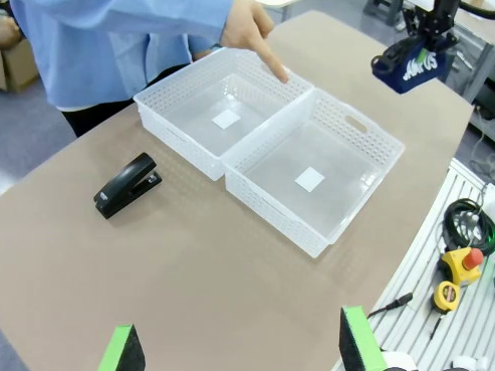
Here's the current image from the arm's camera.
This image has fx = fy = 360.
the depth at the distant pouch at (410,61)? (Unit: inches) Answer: 21.6
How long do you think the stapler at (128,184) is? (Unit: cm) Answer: 11.5
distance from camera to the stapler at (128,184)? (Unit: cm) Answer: 56.1
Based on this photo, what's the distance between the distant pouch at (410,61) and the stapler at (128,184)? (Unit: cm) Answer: 54.2
